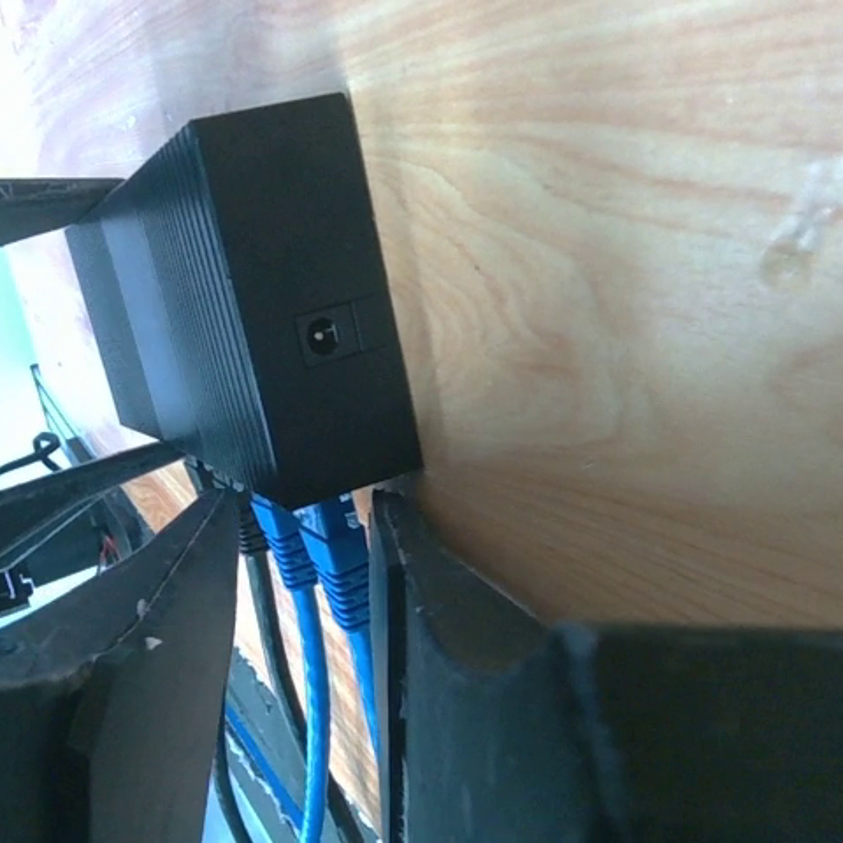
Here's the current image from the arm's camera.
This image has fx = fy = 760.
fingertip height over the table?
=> Around 19 millimetres.
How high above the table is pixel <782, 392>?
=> Around 0 millimetres.
